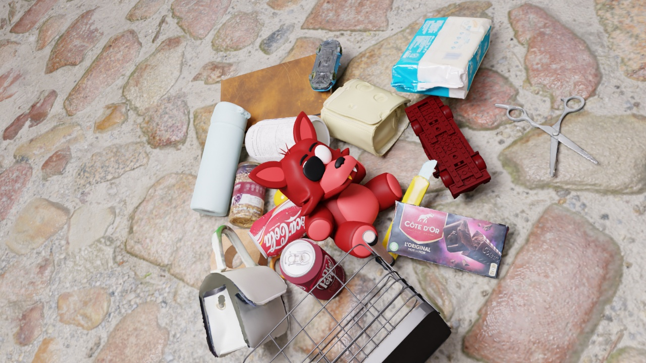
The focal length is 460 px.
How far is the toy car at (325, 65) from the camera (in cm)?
84.4
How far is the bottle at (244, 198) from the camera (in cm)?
80.2
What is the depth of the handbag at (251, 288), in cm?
65.2
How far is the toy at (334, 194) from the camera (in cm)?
67.2
